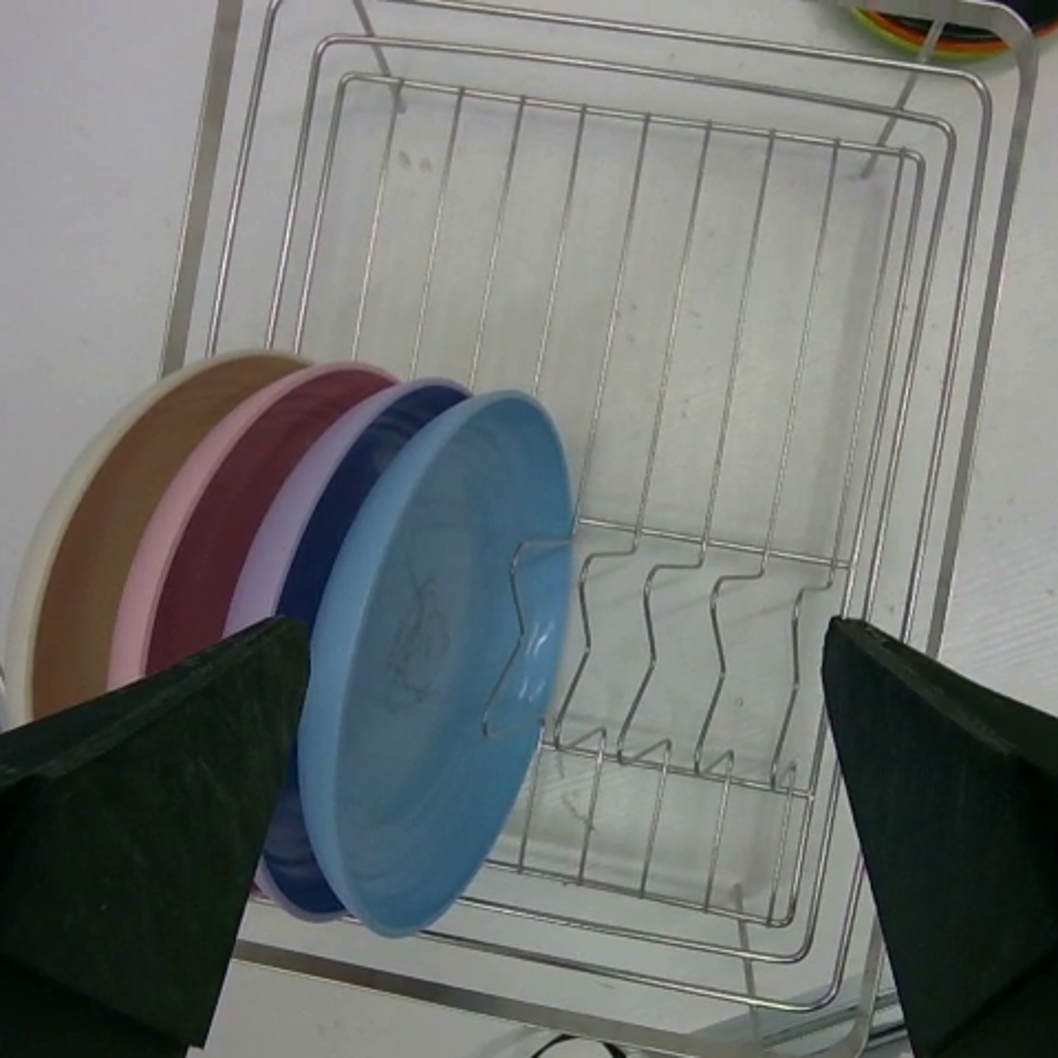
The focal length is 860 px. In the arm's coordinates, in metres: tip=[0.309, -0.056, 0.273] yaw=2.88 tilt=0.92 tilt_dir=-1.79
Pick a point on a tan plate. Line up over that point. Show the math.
Tan plate: pixel (100, 508)
Going straight down, the gripper lands at: (618, 591)
Offset right in the image ~ -0.138 m
Offset up in the image ~ 0.029 m
Image right, in the arm's axes = (cos(yaw), sin(yaw)) = (cos(2.88), sin(2.88)) = (-0.966, 0.259)
Image up, in the arm's axes = (-sin(yaw), cos(yaw)) = (-0.259, -0.966)
Move = offset right * image right + offset up * image up = -0.138 * (-0.966, 0.259) + 0.029 * (-0.259, -0.966) = (0.126, -0.064) m
Target = tip + move = (0.309, -0.056) + (0.126, -0.064) = (0.435, -0.120) m
Length of the move = sqrt(0.126**2 + (-0.064)**2) = 0.141 m
Lined up to begin with (within 0.02 m)? 0.141 >= 0.02, so no
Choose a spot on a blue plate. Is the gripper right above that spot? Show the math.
Blue plate: pixel (408, 792)
Going straight down, the gripper lands at: (618, 591)
Offset right in the image ~ -0.073 m
Offset up in the image ~ -0.069 m
Image right, in the arm's axes = (cos(yaw), sin(yaw)) = (cos(2.88), sin(2.88)) = (-0.966, 0.259)
Image up, in the arm's axes = (-sin(yaw), cos(yaw)) = (-0.259, -0.966)
Move = offset right * image right + offset up * image up = -0.073 * (-0.966, 0.259) + (-0.069) * (-0.259, -0.966) = (0.088, 0.048) m
Target = tip + move = (0.309, -0.056) + (0.088, 0.048) = (0.397, -0.008) m
Length of the move = sqrt(0.088**2 + 0.048**2) = 0.100 m
Lined up (within 0.02 m)? 0.100 >= 0.02, so no
